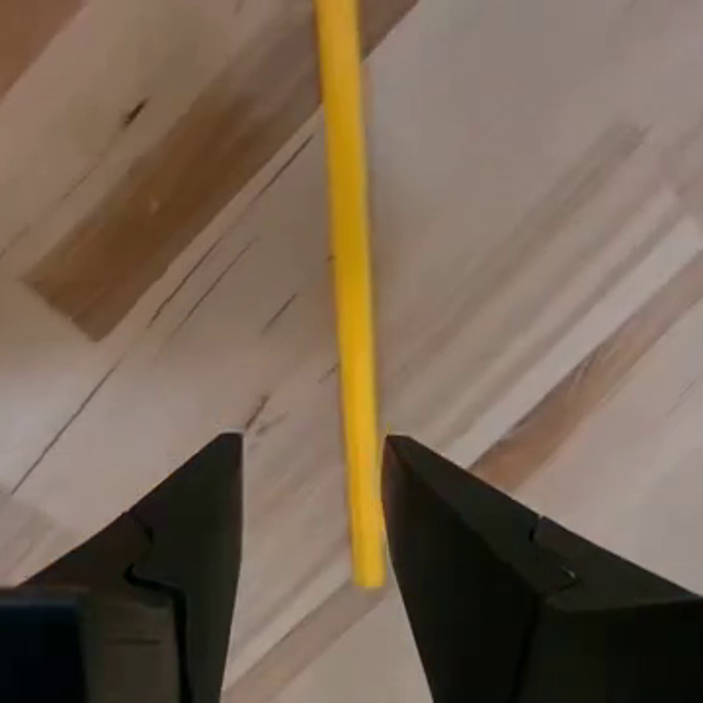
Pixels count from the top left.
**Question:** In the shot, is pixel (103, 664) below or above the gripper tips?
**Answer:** below

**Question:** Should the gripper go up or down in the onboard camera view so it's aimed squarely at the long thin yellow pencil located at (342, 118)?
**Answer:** up

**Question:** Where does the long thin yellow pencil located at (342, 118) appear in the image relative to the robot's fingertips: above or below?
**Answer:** above

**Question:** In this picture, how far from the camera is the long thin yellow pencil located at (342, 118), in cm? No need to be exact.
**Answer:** 12

